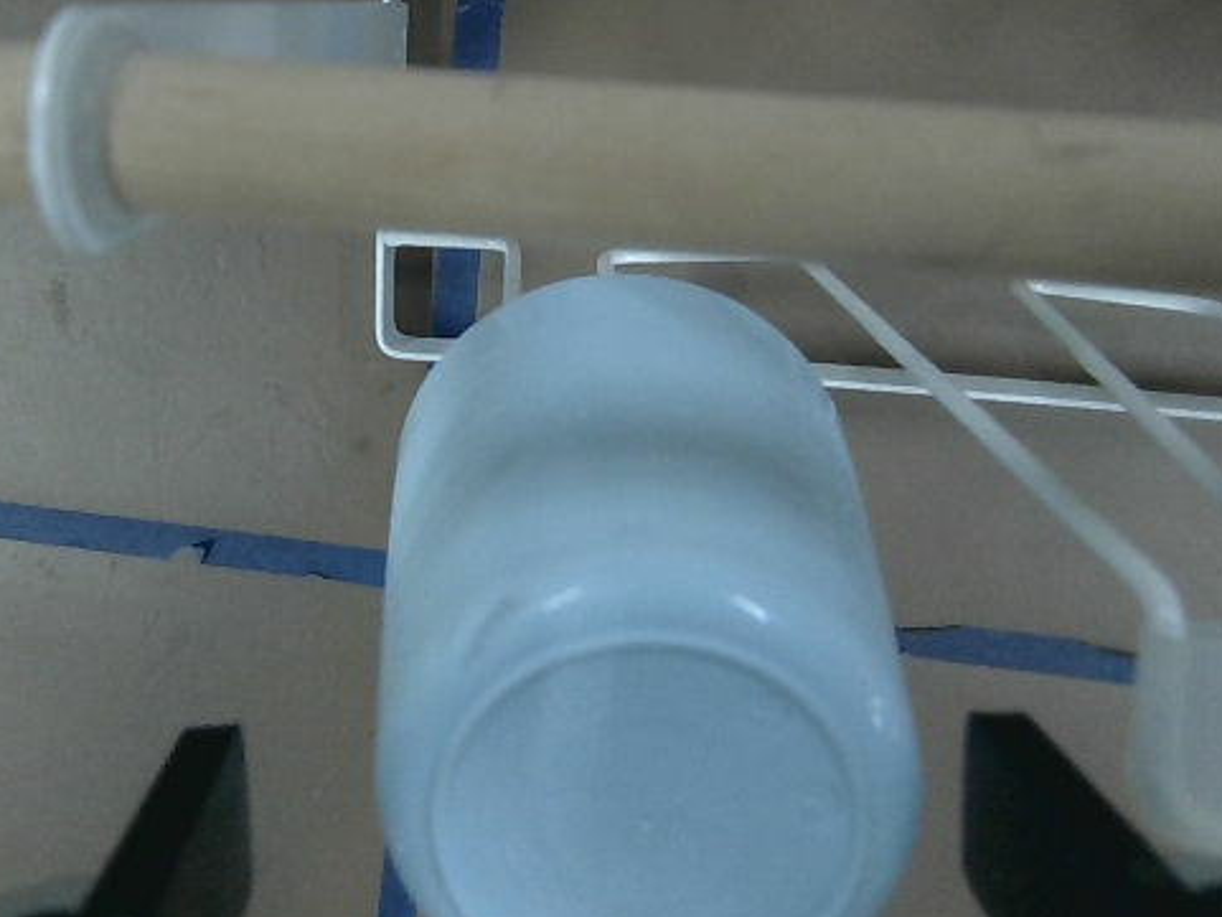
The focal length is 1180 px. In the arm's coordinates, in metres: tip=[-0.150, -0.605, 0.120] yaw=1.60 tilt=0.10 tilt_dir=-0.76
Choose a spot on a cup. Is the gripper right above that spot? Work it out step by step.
Cup: pixel (649, 727)
Where the gripper would land: (597, 745)
Error right in the picture ≈ 0.006 m
Error up in the picture ≈ 0.024 m
Picture right, in the arm's axes = (cos(yaw), sin(yaw)) = (cos(1.60), sin(1.60)) = (-0.029, 1.000)
Picture up, in the arm's axes = (-sin(yaw), cos(yaw)) = (-1.000, -0.029)
Move = error right × picture right + error up × picture up = 0.006 × (-0.029, 1.000) + 0.024 × (-1.000, -0.029) = (-0.024, 0.005) m
Goal = tip + move = (-0.150, -0.605) + (-0.024, 0.005) = (-0.174, -0.600) m
Length of the move = √((-0.024)² + 0.005²) = 0.025 m
Lined up (within 0.02 m)? 0.025 ≥ 0.02, so no
